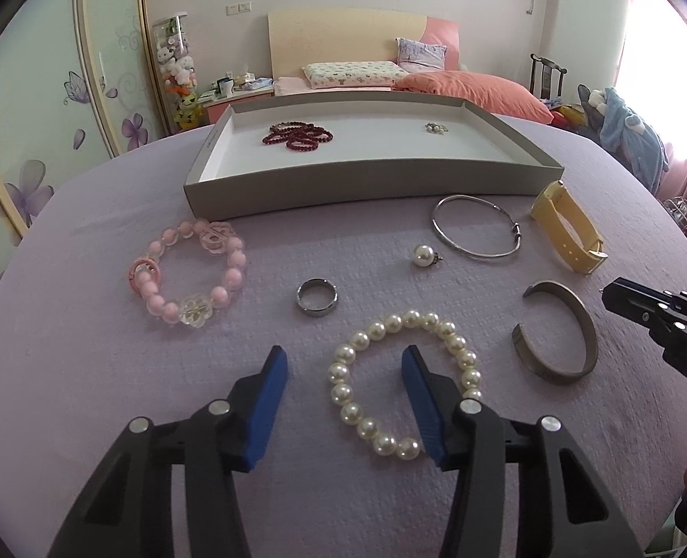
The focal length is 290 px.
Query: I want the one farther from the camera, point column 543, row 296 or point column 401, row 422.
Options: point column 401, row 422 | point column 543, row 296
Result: point column 543, row 296
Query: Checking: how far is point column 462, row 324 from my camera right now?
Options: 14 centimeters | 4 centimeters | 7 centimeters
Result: 14 centimeters
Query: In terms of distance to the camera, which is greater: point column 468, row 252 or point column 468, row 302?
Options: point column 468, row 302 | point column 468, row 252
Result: point column 468, row 252
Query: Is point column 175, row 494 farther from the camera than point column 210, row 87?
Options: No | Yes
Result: No
